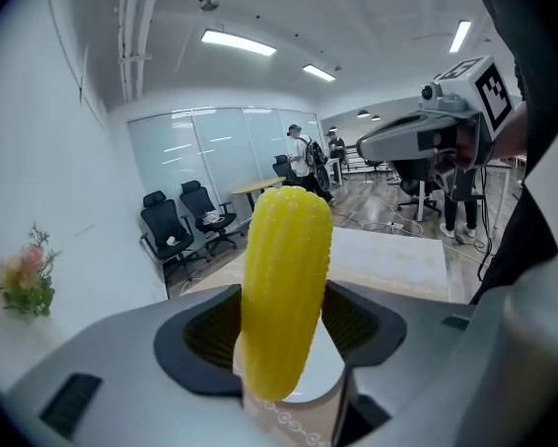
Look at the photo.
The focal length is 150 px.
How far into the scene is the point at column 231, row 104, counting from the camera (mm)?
Approximately 2304 mm.
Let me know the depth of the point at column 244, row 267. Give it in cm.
About 47.3 cm.
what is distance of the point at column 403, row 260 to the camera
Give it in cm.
The depth is 30.6 cm.
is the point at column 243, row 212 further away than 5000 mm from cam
no
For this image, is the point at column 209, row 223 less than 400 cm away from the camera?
yes
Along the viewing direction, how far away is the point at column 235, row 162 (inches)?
That's 103.2 in.
